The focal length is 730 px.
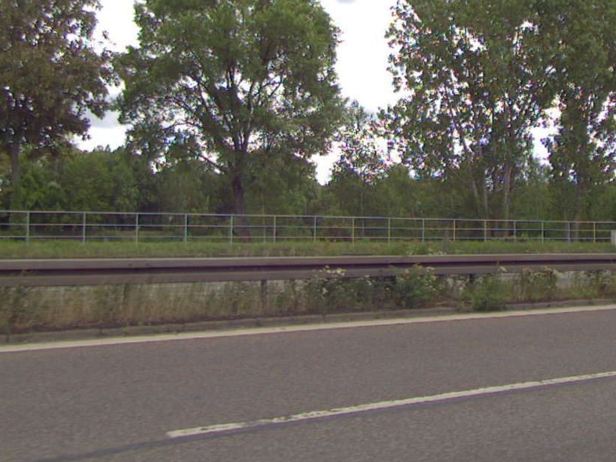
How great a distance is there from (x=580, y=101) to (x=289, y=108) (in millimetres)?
20750

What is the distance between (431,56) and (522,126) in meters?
6.86

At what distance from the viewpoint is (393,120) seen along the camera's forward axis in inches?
1888

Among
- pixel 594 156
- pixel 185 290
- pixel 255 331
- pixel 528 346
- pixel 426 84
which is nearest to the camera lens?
pixel 528 346

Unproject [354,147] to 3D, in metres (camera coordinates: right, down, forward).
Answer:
(2.70, -4.69, 42.59)

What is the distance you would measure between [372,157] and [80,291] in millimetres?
35580

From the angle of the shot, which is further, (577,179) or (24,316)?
(577,179)

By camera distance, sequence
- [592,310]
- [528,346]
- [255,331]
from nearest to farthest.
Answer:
[528,346] < [255,331] < [592,310]

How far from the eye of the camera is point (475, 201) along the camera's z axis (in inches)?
1811

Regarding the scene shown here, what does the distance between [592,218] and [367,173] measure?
59.3 feet

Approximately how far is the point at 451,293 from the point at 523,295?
1.30m

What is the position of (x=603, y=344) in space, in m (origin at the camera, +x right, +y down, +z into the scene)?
(3.27, 1.21, 8.24)

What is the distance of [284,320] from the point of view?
30.7 ft

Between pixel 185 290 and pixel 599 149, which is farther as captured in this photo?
pixel 599 149

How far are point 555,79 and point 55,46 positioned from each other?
33027mm

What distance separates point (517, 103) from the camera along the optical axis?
4351 centimetres

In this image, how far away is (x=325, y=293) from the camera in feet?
34.9

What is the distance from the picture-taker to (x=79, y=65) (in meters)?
28.3

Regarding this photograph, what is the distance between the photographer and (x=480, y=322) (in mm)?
9500

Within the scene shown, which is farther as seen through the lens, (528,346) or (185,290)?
(185,290)

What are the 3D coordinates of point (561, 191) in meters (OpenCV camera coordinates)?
(16.07, -2.40, 46.70)

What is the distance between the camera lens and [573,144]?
5252cm

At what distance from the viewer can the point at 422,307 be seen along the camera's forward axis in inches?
427
